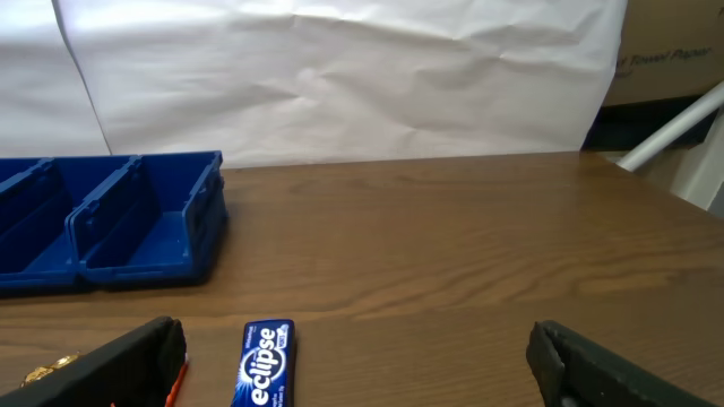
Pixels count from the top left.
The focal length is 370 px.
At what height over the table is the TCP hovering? ~0.173m.
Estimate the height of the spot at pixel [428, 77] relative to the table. ~0.139m.
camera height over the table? ~0.248m.
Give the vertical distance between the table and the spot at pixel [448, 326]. ~0.000m.
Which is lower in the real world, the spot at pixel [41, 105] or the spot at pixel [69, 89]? The spot at pixel [41, 105].
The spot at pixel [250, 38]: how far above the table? ~0.199m.
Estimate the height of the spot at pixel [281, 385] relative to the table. ~0.021m.
